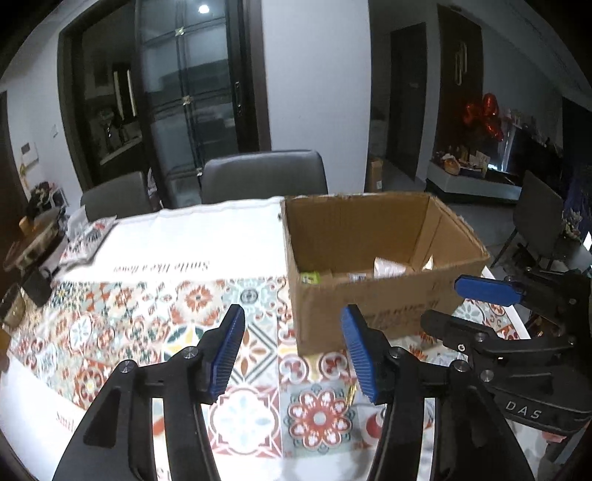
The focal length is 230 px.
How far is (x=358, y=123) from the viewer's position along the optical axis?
116.1cm

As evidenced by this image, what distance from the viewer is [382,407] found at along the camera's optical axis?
8.49 inches

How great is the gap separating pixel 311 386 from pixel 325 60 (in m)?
1.38

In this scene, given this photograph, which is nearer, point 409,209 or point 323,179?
point 409,209

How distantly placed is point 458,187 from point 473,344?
246.1 centimetres

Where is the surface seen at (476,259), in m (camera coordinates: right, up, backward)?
(0.198, -0.009, -0.188)

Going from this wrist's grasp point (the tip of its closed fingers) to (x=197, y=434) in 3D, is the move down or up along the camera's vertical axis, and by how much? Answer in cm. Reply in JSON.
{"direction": "down", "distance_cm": 1.7}

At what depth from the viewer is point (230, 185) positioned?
63.8 cm

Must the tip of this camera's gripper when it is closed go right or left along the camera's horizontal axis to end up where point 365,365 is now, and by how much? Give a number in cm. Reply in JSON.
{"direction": "right", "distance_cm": 3.0}

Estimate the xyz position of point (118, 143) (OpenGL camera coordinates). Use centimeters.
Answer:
(-228.9, 141.4, -207.0)

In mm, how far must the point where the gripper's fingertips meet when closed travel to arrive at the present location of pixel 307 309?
71

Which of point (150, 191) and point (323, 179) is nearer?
point (323, 179)

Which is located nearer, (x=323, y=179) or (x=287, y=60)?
(x=323, y=179)

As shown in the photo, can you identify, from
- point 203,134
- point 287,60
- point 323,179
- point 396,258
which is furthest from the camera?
point 203,134

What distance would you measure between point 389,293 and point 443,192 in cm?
239.4

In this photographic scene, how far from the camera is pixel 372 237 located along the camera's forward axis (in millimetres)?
340

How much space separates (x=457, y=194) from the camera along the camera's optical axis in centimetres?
195.5

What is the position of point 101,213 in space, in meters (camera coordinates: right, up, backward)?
(-0.746, 0.149, -0.640)

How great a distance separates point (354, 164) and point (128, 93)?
3517mm

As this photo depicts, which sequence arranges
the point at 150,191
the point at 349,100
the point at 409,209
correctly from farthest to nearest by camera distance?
the point at 150,191 > the point at 349,100 > the point at 409,209

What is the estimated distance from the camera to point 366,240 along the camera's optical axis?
343 millimetres

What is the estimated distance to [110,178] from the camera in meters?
1.50

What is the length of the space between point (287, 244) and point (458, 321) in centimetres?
16.1

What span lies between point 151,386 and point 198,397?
0.071 ft

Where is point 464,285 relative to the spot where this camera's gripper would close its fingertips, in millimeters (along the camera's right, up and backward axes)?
(136, 8, -11)

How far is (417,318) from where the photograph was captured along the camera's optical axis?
24.9cm

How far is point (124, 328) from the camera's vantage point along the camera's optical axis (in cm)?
30.7
